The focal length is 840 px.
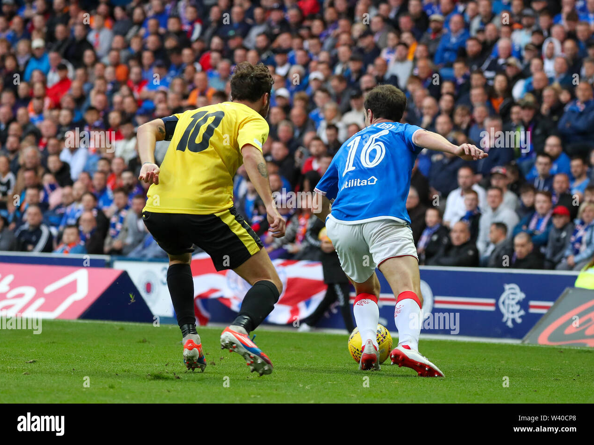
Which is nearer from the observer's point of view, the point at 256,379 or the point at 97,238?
the point at 256,379

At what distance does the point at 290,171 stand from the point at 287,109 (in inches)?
80.6

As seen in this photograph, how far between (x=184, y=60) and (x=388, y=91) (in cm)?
1227

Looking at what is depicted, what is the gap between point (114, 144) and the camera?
17.5 metres

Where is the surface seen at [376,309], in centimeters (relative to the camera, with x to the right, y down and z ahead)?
(65, 71, 687)

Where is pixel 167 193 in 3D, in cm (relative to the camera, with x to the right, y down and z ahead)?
(-93, -21, 603)

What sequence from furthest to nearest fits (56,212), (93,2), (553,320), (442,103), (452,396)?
(93,2)
(56,212)
(442,103)
(553,320)
(452,396)

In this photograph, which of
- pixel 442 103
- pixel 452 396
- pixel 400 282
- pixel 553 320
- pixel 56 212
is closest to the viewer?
pixel 452 396

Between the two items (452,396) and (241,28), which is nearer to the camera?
(452,396)

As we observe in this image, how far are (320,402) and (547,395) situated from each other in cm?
167

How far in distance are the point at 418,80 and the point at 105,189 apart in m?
6.49

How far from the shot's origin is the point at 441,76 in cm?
1463

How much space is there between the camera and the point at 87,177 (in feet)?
54.0

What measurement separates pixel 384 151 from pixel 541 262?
5.62 m

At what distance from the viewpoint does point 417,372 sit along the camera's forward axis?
20.9 ft

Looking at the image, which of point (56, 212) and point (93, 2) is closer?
point (56, 212)

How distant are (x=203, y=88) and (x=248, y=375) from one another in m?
12.0

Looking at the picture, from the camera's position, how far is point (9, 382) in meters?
5.41

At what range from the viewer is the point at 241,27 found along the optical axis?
18640 millimetres

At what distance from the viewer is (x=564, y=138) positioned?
501 inches

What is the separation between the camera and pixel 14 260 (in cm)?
1398

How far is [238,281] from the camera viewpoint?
41.8 ft

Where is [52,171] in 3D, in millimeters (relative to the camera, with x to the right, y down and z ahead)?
(-5069, -1067, 17436)
